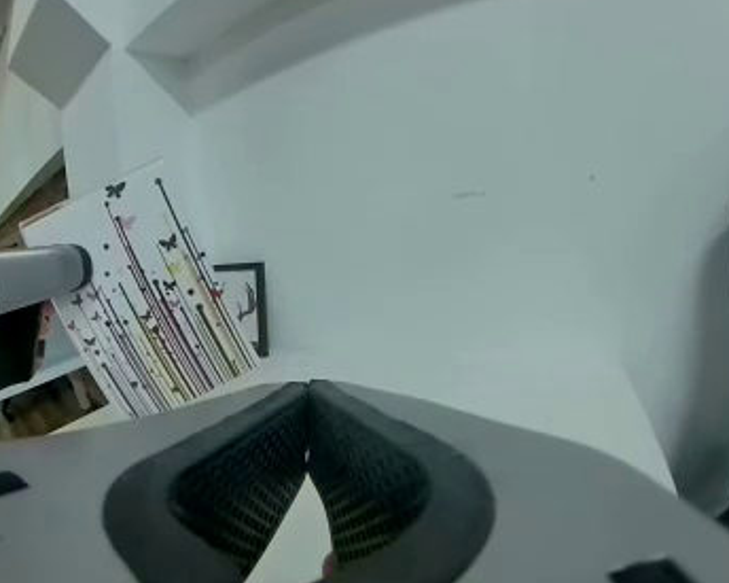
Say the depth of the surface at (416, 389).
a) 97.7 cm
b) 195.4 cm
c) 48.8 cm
c)
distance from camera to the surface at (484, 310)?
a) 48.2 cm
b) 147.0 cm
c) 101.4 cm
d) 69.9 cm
a)
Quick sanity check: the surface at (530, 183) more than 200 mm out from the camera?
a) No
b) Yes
b)
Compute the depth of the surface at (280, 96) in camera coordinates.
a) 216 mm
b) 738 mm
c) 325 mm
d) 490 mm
d)
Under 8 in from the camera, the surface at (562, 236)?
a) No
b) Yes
a)
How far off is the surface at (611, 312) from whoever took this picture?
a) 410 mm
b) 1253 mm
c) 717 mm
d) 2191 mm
a)
